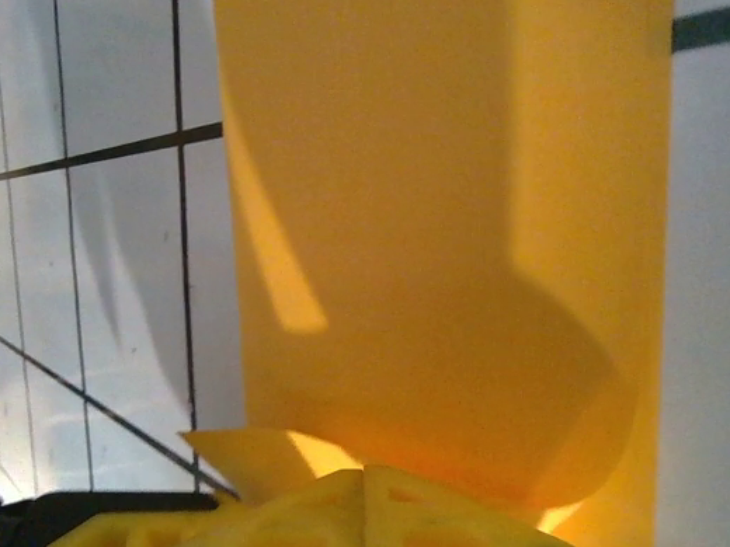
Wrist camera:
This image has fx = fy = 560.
Give me the depth of pixel (419, 241). [cm] Round it.
10 centimetres
Compute the depth of pixel (664, 97) in camera coordinates. [cm] Round it.
7 centimetres
Between pixel (430, 393) and pixel (110, 411), which is further from where the shot was taken?
pixel (110, 411)
What is the distance between the camera and pixel (191, 324)? [cm] Round it.
16 centimetres
What's nearer the camera in this picture, pixel (447, 424) or pixel (31, 149)?
pixel (447, 424)
